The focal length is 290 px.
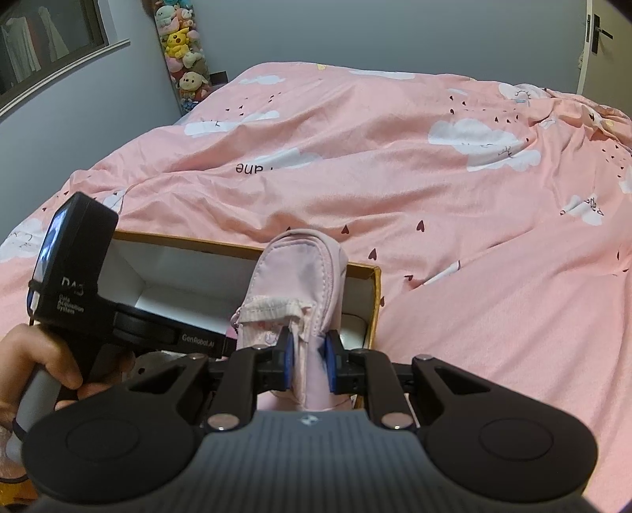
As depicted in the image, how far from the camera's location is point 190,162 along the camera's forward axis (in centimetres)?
46.9

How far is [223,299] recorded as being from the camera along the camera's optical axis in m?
0.320

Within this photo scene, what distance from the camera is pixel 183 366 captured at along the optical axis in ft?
0.274

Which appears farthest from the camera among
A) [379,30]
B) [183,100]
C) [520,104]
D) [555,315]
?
[183,100]

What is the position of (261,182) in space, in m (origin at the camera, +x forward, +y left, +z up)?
(0.407, 0.071, 0.120)

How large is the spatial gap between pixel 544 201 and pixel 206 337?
50.1 cm

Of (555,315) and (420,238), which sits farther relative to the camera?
(420,238)

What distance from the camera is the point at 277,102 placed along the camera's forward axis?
57.3 cm

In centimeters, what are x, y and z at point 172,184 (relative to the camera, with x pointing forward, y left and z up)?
(43.2, 22.5, 13.3)

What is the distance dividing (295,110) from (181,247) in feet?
1.213

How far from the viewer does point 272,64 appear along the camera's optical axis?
0.908m

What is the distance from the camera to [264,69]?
868 mm

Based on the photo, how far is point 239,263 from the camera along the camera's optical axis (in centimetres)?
24.1

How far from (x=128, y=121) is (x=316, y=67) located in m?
1.203

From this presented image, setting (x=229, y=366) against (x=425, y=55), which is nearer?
(x=229, y=366)

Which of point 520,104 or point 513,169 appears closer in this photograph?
point 513,169

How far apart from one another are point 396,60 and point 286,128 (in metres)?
1.396

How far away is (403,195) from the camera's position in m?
0.364

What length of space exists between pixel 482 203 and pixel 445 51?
149.7 cm

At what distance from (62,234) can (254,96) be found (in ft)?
2.454

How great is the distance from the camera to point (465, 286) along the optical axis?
0.233 metres

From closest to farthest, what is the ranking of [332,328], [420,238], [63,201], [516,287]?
[332,328], [516,287], [420,238], [63,201]

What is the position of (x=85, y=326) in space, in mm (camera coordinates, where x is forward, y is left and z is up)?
(124, 122, -33)
